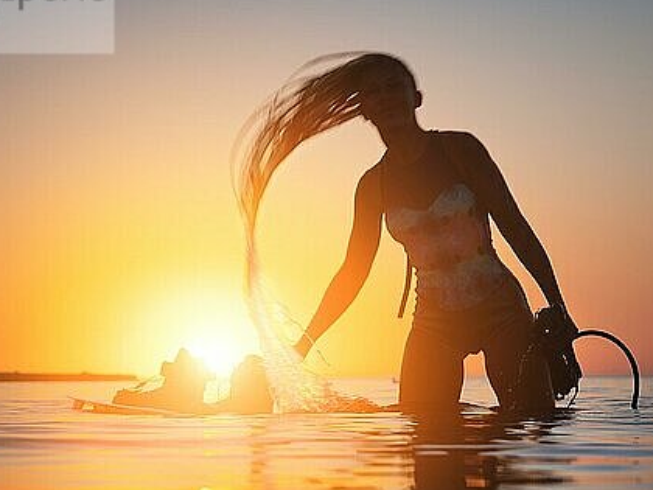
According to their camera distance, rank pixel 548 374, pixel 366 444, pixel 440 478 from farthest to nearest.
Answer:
pixel 548 374
pixel 366 444
pixel 440 478

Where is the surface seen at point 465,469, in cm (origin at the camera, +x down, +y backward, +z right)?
(99, -542, 62)

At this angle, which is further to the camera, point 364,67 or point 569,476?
point 364,67

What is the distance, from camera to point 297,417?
423 inches

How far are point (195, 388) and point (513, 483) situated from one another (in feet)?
23.3

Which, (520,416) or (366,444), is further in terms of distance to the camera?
(520,416)

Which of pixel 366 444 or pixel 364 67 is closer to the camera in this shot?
pixel 366 444

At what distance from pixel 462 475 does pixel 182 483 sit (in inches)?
46.1

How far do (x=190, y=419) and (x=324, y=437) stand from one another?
10.7 ft

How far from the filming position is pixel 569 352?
9.20 metres

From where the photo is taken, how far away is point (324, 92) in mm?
9850

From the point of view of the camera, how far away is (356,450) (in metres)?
6.75

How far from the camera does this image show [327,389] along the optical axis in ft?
36.1

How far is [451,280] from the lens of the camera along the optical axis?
31.0ft

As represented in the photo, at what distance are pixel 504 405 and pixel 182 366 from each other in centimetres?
341

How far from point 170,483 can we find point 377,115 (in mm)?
5056

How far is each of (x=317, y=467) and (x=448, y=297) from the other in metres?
3.93

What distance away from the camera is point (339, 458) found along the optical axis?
6.28 m

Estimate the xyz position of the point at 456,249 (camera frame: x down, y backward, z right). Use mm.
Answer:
(36, -9383, 995)

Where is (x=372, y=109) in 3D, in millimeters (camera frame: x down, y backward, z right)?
(-1060, -9609, 360)

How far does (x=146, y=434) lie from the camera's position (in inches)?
330

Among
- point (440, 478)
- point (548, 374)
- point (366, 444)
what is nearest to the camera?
point (440, 478)

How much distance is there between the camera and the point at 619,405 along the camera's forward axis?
15.0 meters
